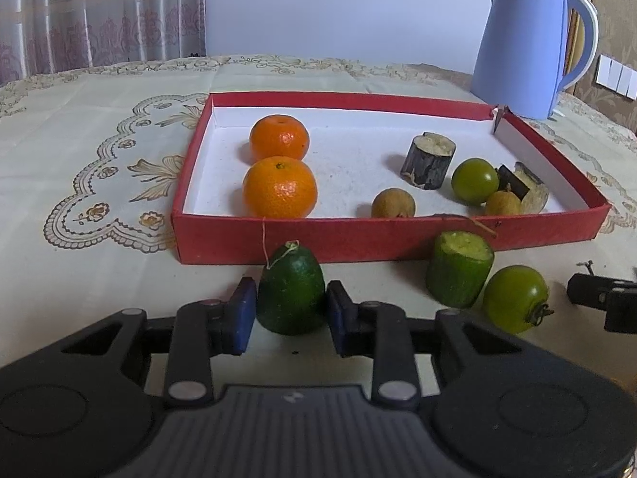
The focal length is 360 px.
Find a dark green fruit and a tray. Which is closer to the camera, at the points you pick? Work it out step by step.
Dark green fruit: pixel (291, 288), depth ≈ 13.9 cm
Tray: pixel (363, 136), depth ≈ 32.6 cm
Depths: 13.9 < 32.6
Closer: dark green fruit
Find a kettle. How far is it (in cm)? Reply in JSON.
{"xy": [520, 58], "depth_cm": 43.7}
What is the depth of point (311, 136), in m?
0.320
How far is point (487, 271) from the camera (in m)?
0.157
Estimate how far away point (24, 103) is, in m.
0.411
